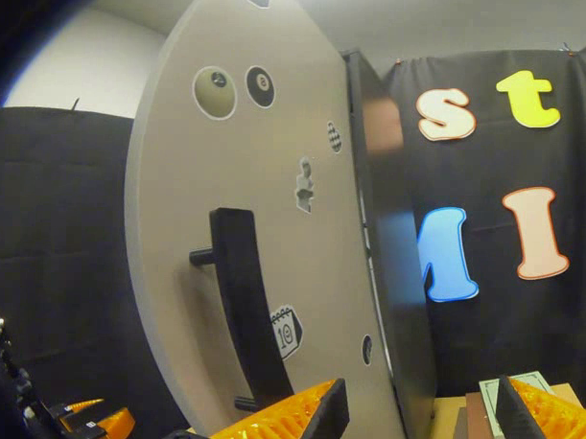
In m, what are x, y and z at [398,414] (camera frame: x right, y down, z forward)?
(0.138, 0.355, 0.379)

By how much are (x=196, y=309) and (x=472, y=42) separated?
1158 mm

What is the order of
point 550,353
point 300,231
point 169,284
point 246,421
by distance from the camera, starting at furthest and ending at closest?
point 550,353 → point 300,231 → point 169,284 → point 246,421

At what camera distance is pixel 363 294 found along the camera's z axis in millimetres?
366

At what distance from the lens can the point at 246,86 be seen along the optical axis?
214 mm

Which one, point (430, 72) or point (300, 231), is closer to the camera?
point (300, 231)

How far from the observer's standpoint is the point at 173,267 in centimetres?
14.4

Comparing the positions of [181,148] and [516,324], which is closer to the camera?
[181,148]

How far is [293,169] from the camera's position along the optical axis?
0.886 feet

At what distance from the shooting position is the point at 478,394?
0.52 metres

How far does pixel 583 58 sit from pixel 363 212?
945 millimetres

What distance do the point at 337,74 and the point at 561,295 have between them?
803 mm

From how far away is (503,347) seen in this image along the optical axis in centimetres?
61.5

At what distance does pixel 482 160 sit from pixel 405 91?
14.13 inches

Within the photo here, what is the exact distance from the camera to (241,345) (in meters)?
0.13

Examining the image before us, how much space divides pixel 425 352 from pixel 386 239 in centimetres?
32.3

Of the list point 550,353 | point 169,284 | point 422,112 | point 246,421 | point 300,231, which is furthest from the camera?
point 422,112

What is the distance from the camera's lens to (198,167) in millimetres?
170

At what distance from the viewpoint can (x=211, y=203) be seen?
0.18 m

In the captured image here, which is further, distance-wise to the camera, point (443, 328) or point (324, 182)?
point (443, 328)

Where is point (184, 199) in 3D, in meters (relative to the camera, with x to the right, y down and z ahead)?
(-0.060, -0.013, 0.158)

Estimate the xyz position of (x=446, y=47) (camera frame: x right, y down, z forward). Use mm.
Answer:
(438, -706, 821)

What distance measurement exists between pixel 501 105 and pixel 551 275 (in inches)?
23.34
